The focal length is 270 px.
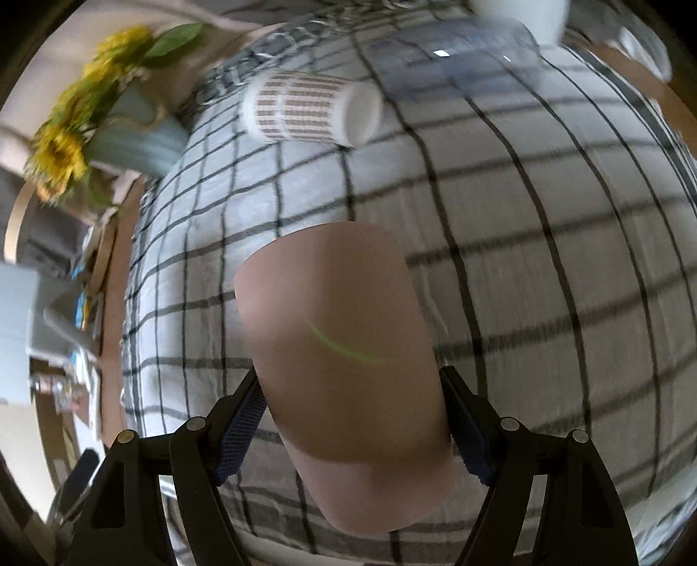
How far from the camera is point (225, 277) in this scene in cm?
20.4

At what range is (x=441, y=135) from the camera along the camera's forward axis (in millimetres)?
155

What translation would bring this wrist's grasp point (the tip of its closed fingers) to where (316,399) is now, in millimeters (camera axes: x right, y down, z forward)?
(-12, -6, -54)

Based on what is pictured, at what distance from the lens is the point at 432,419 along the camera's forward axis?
0.259ft

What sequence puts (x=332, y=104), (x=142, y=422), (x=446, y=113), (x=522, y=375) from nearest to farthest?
(x=522, y=375) → (x=332, y=104) → (x=446, y=113) → (x=142, y=422)

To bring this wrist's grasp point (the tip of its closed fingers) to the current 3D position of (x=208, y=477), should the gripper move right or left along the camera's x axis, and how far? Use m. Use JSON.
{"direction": "left", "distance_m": 0.036}

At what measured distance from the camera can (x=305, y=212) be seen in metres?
0.184

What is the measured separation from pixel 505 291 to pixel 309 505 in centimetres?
17.8

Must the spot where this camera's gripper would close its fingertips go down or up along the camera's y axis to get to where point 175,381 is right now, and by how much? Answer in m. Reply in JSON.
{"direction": "down", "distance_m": 0.043}

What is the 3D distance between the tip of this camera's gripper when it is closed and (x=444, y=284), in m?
0.066

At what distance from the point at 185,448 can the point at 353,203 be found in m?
0.162

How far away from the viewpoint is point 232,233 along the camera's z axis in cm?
21.1

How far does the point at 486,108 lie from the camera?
0.146 metres

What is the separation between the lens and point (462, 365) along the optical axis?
0.124 metres

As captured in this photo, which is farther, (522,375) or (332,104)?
(332,104)

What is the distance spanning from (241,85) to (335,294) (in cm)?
45.7

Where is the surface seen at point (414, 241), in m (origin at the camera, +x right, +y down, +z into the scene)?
(0.036, -0.033, 0.148)

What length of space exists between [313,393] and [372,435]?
2.2cm

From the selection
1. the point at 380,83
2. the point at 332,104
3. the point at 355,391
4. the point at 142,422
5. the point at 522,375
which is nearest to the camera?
the point at 355,391

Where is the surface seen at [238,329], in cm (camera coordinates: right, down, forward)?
(-8.4, 2.3, 18.6)

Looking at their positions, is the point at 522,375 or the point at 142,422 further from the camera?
the point at 142,422

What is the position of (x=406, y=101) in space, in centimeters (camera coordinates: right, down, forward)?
(4.5, -16.2, 17.3)

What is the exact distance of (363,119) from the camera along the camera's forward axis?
0.157m

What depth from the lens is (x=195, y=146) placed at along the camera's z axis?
31.0 cm

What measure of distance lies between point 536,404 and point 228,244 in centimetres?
24.8

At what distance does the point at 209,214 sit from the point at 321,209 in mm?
135

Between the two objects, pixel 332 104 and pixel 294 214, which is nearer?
pixel 332 104
